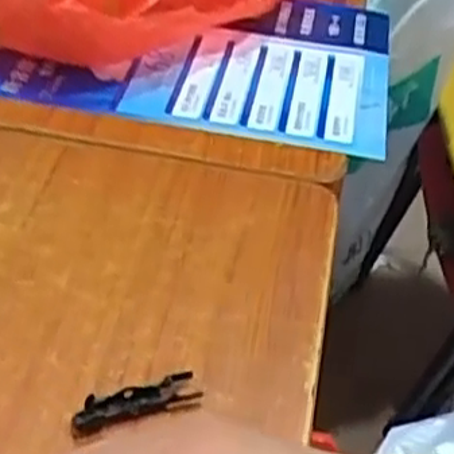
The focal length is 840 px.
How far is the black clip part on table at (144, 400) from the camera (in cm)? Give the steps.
Edge pixels: (71, 429), (202, 390)
Real size ≈ 5.7 cm
Apparent size = √((202 - 71)² + (429 - 390)²) = 137 px
Depth = focal length · real size / apparent size = 840 · 5.7 / 137 = 34.9 cm
